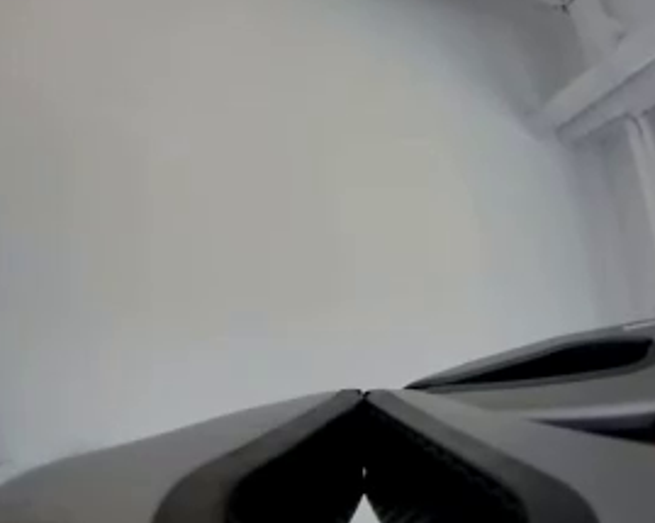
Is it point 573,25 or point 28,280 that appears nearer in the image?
point 28,280

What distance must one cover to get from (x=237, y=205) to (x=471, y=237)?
775 millimetres

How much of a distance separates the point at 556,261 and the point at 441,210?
1.717ft

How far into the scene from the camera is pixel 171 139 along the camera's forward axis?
105.2 cm

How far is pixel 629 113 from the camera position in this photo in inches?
41.98

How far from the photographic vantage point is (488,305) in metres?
1.181

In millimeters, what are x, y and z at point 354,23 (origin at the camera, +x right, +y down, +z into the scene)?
(96, -921, 1228)

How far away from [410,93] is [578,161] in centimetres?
83.1

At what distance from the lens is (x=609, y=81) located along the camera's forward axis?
95.1cm

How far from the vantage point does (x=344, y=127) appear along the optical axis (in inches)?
45.78

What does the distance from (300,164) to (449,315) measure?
0.677 m

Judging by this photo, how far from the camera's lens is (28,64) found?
0.981 metres

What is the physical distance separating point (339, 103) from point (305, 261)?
0.555m

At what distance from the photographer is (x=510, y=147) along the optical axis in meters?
1.288

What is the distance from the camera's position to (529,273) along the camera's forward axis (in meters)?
1.229

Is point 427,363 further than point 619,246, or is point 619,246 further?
point 619,246

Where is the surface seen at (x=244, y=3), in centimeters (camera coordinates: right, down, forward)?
(-32.8, -95.5, 115.3)

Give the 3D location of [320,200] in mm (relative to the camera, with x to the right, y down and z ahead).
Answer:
(-23, -186, 1117)

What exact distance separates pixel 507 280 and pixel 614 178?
0.807m

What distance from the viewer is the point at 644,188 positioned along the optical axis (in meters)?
1.079

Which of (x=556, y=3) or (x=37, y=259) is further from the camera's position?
(x=556, y=3)
